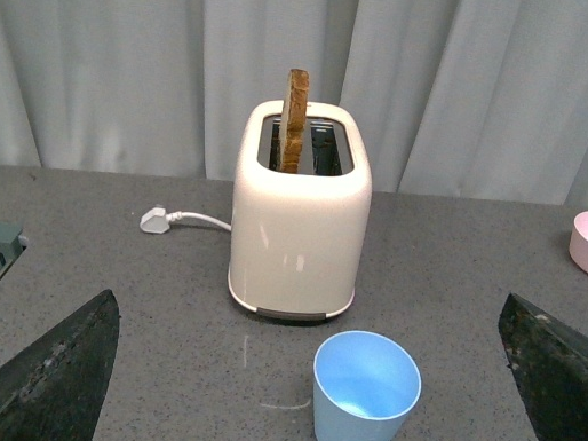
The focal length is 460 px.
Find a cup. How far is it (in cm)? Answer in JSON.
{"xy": [367, 386], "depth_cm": 37.5}
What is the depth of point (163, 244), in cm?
57.8
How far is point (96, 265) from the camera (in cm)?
54.1
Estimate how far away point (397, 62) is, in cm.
61.5
